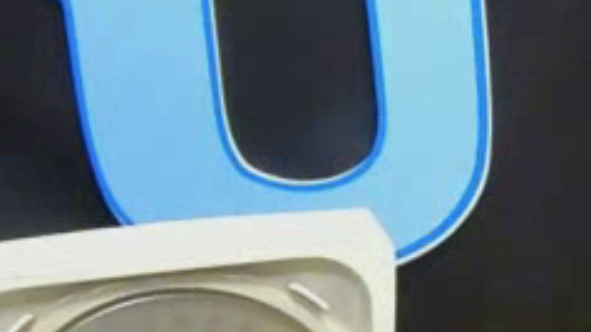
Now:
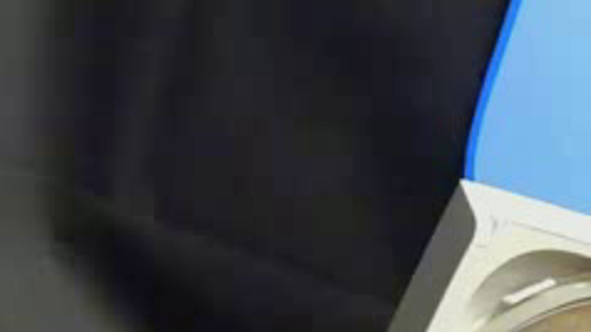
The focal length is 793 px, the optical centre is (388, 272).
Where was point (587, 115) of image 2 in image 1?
[175, 95]
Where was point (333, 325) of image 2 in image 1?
out of view
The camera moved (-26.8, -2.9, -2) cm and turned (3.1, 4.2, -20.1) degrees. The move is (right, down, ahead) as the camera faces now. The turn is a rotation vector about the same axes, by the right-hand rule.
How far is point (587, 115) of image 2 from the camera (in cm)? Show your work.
In image 1: (175, 95)
Lens distortion: too large to triangulate
Depth by eye ≈ 52.9 cm
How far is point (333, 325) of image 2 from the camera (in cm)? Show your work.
In image 1: out of view, so can't triangulate
Depth by eye ≈ 63.6 cm
